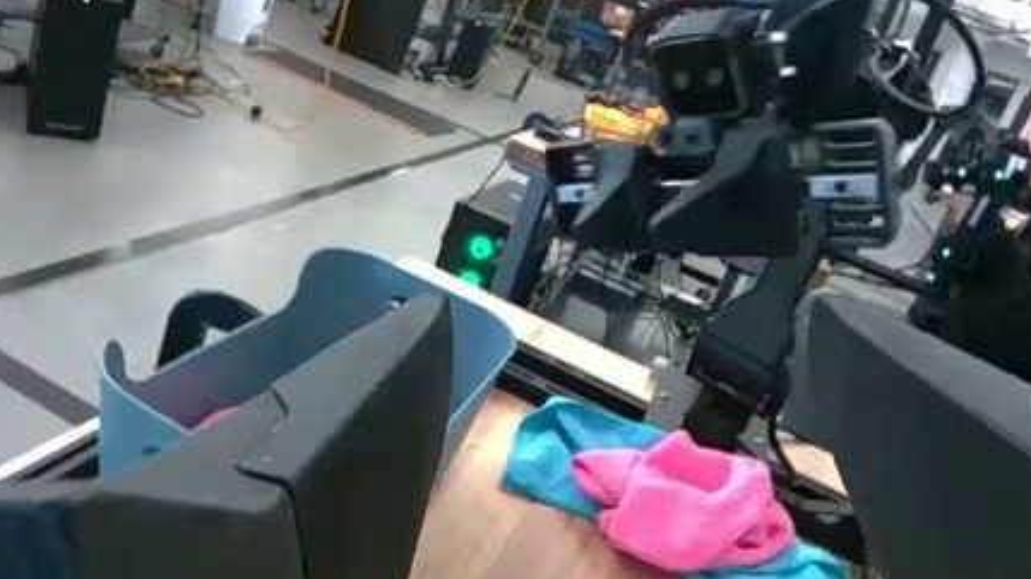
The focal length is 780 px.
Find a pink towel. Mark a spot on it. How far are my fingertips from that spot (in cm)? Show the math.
Where the fingertips would meet: pixel (641, 334), depth ~ 11.0 cm
Pink towel: pixel (695, 517), depth ~ 58.6 cm
Ahead = object depth - fingertip depth = 58.6 - 11.0 = 47.6 cm
Right of the fingertips ~ 8.5 cm
Down from the fingertips ~ 22.2 cm
Distance = sqrt(ahead**2 + right**2 + down**2) = sqrt(47.6**2 + 8.5**2 + 22.2**2) = 53.2 cm
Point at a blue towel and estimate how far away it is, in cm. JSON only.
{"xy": [561, 428], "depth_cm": 70.6}
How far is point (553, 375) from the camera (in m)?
0.810
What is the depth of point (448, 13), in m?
5.748
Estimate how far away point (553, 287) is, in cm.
275.3
